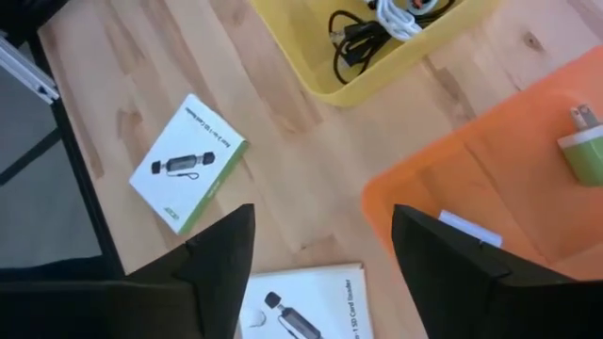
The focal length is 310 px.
What's the z-distance of pixel (464, 48) from the camera? Give it in meters.
It's 0.256 metres away.
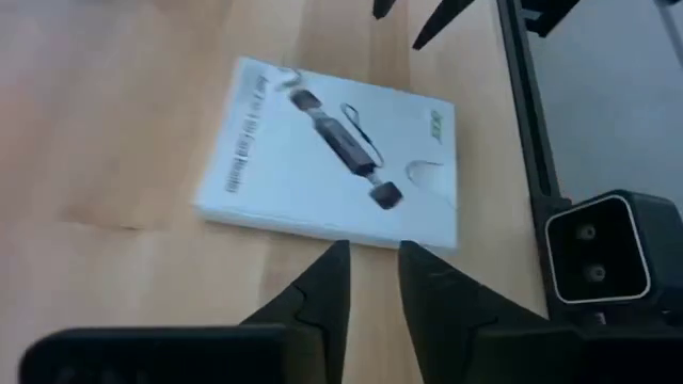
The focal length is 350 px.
What's the z-distance of pixel (123, 49) from the camera? Give it in meters.
It's 0.182 metres away.
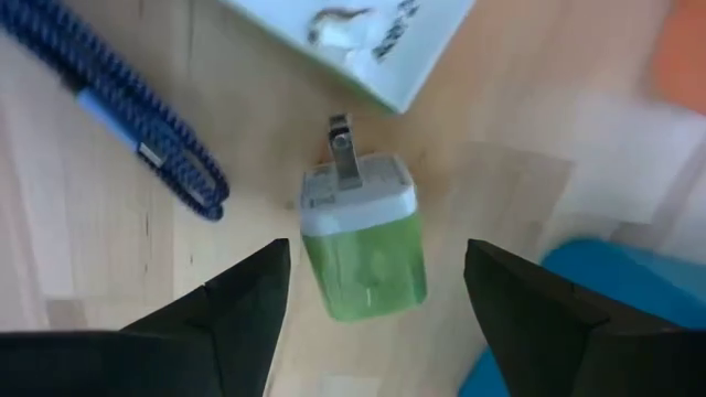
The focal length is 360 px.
What's the z-distance of pixel (34, 129) from the camera? Give it in meters.
It's 0.104 metres away.
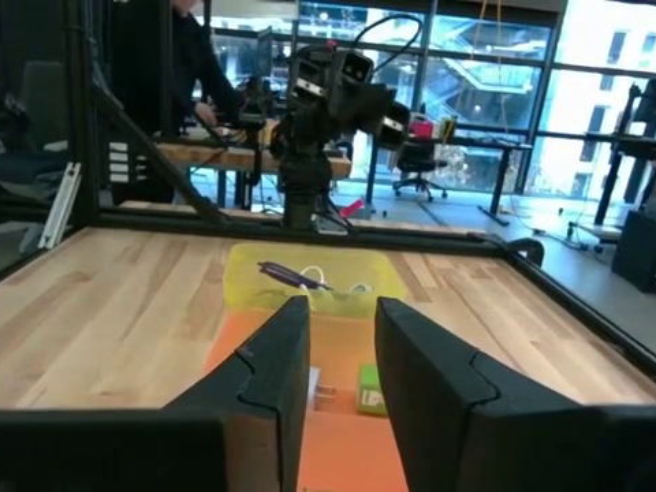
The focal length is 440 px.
What's the z-distance of pixel (386, 280) from the camera? Give it in meters.
It's 0.538 metres away.
